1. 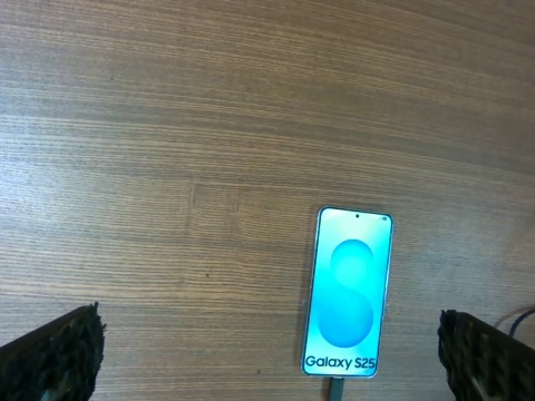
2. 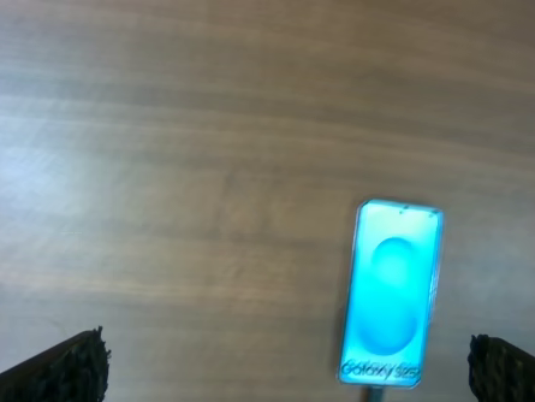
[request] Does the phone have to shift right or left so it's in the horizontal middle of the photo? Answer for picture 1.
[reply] left
